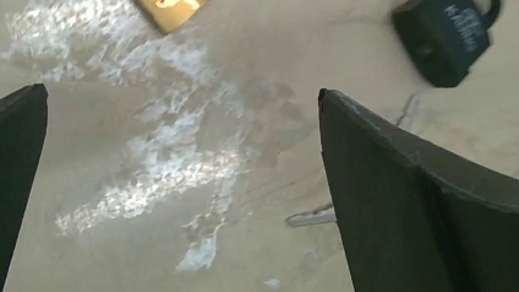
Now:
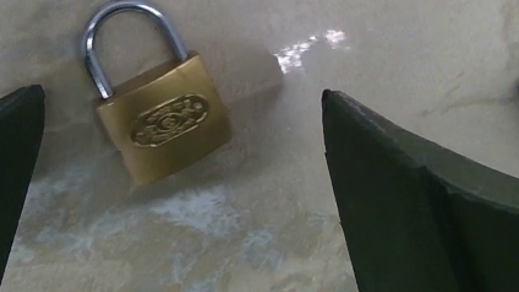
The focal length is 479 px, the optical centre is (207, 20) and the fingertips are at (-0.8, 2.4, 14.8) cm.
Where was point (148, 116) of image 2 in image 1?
out of view
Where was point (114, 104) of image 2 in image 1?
out of view
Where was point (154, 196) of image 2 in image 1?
[163, 47]
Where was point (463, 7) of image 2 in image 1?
out of view
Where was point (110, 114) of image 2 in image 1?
out of view
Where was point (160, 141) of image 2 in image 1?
[170, 1]
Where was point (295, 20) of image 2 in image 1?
out of view
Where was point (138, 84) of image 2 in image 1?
out of view
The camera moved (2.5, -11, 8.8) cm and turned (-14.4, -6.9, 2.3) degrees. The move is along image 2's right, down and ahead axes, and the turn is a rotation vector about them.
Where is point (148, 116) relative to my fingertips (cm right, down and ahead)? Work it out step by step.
Match in image 1: out of view, so can't triangulate
Estimated depth ~ 14.9 cm
Right of the camera = (x - centre x) * depth / focal length = (148 - 207) * 14.9 / 479 = -1.8 cm
Down from the camera = (y - centre y) * depth / focal length = (116 - 20) * 14.9 / 479 = 3.0 cm
From the fingertips = (right, down, depth) - fingertips = (-1.8, 3.0, 14.9) - (-0.8, 2.4, 14.8) = (-1.0, 0.6, 0.1) cm
Between the fingers? yes
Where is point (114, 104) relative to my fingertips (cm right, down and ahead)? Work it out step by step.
Match in image 1: out of view, so can't triangulate
Estimated depth ~ 14.8 cm
Right of the camera = (x - centre x) * depth / focal length = (114 - 207) * 14.8 / 479 = -2.9 cm
Down from the camera = (y - centre y) * depth / focal length = (104 - 20) * 14.8 / 479 = 2.6 cm
From the fingertips = (right, down, depth) - fingertips = (-2.9, 2.6, 14.8) - (-0.8, 2.4, 14.8) = (-2.1, 0.2, 0.0) cm
Between the fingers? maybe
